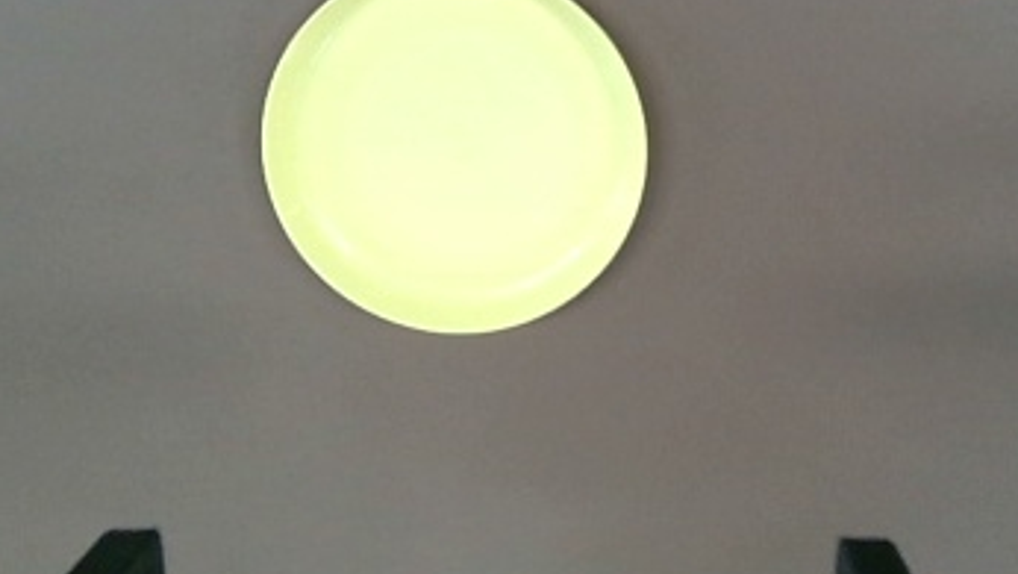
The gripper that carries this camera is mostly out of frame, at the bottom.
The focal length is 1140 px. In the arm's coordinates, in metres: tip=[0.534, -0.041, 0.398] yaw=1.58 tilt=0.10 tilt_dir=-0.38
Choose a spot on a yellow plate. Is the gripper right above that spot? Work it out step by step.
Yellow plate: at (454, 148)
Spot straight below the gripper: (587, 102)
Gap right in the picture ≈ -0.066 m
Gap up in the picture ≈ -0.023 m
Picture right, in the arm's axes = (cos(yaw), sin(yaw)) = (cos(1.58), sin(1.58)) = (-0.009, 1.000)
Picture up, in the arm's axes = (-sin(yaw), cos(yaw)) = (-1.000, -0.009)
Move = gap right × picture right + gap up × picture up = -0.066 × (-0.009, 1.000) + (-0.023) × (-1.000, -0.009) = (0.024, -0.066) m
New position = tip + move = (0.534, -0.041) + (0.024, -0.066) = (0.558, -0.107) m
Distance to move = √(0.024² + (-0.066)²) = 0.070 m
Lined up (within 0.02 m)? 0.070 ≥ 0.02, so no
